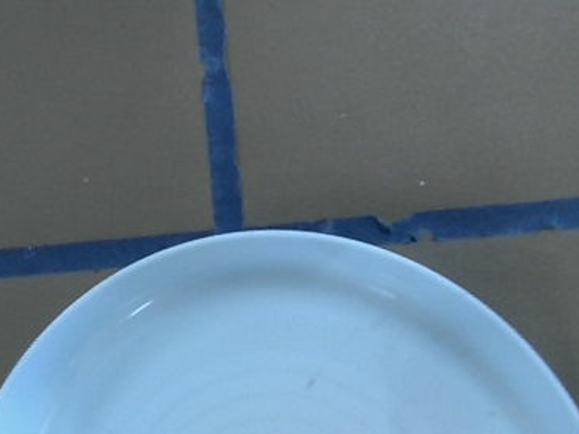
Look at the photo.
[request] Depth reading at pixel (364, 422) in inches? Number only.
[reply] 8.5
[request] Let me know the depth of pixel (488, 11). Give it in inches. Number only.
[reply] 9.2
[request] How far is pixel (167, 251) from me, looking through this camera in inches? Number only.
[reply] 8.3
